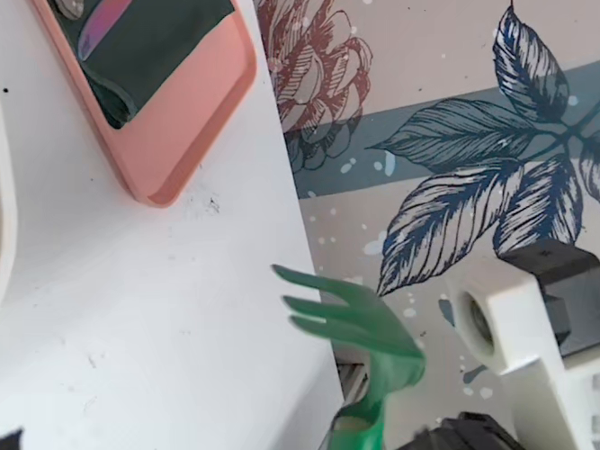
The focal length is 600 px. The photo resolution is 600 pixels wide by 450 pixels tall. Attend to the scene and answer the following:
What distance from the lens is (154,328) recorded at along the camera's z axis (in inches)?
18.37

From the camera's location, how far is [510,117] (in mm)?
710

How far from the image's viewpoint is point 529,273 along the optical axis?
222 mm

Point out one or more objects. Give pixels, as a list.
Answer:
- rake [353,326]

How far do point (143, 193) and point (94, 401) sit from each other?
13.9cm

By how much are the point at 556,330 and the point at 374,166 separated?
0.573 m

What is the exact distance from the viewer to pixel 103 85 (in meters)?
0.412

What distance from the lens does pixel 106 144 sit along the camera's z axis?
0.432 m

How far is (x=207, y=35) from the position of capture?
1.795 ft

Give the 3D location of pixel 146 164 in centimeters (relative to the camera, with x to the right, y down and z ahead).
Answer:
(-12.5, -4.6, 47.2)

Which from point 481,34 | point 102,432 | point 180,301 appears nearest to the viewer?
point 102,432

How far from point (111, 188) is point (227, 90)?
20.9 cm

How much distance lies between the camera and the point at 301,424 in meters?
0.676

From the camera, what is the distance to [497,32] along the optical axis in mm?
686

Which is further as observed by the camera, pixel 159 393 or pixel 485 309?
pixel 159 393

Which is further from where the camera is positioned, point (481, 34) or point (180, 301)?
point (481, 34)

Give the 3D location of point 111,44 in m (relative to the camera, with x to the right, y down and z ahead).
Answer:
(-0.145, -0.129, 0.436)

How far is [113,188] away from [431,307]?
0.493m
